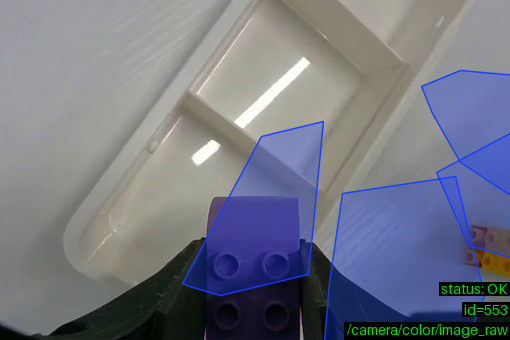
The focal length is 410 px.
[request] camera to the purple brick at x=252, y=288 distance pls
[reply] 13.4 centimeters.
